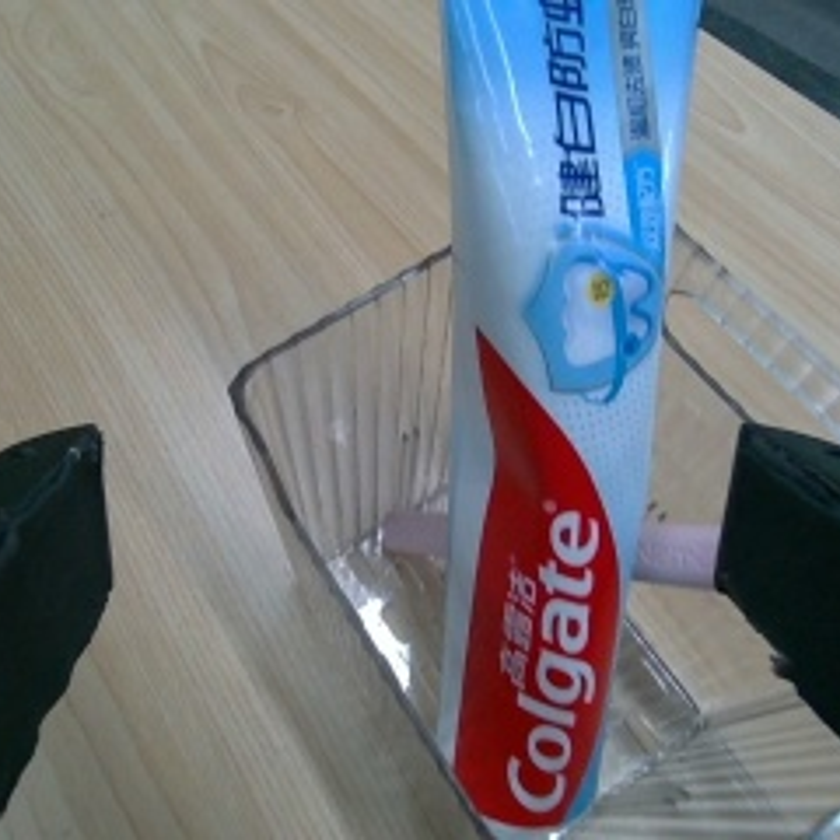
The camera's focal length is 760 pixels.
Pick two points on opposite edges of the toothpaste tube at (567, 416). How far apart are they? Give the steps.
True size ≈ 3.6 cm
Edges: (452, 415), (652, 417)
Size in pixels = √((652 - 452)² + (417 - 415)²) = 200 px
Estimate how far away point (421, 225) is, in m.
0.303
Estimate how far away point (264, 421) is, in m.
0.155
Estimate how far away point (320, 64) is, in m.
0.354
